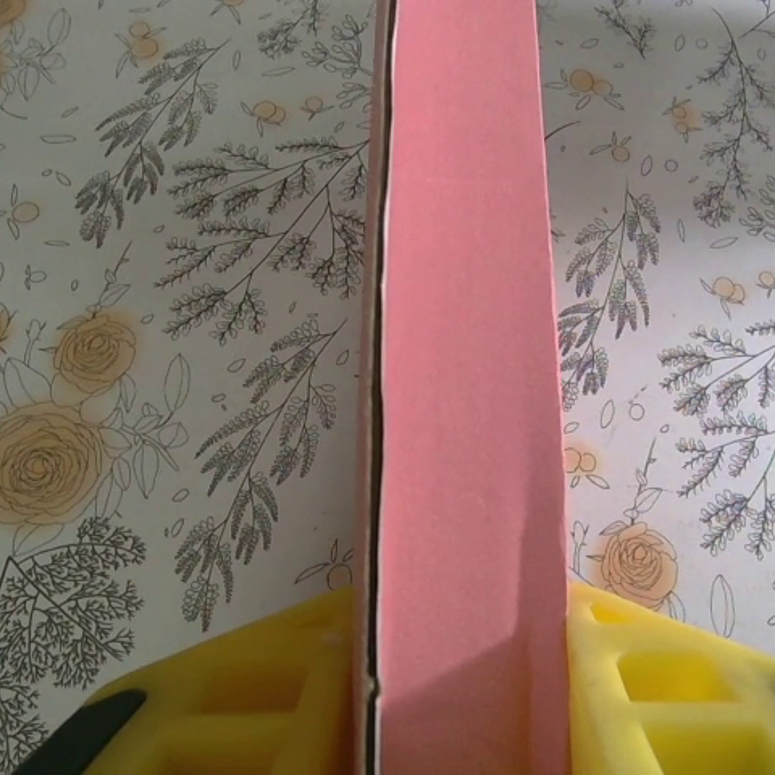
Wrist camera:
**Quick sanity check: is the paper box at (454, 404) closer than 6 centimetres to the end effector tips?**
yes

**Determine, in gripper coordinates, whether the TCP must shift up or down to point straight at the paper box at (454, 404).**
up

